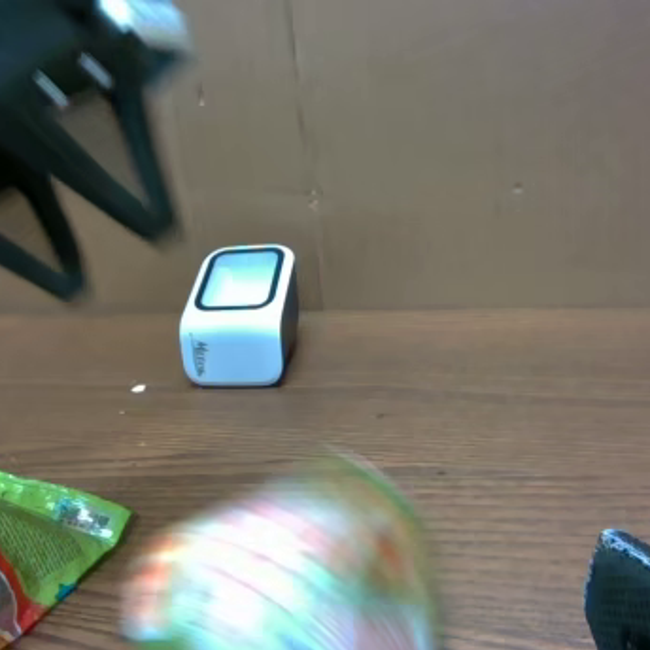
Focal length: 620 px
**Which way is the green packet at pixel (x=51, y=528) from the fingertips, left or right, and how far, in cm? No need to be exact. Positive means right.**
-14

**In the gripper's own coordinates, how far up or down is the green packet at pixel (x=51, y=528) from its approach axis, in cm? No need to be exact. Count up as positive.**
-18

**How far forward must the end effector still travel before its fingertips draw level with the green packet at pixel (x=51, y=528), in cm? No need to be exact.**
20

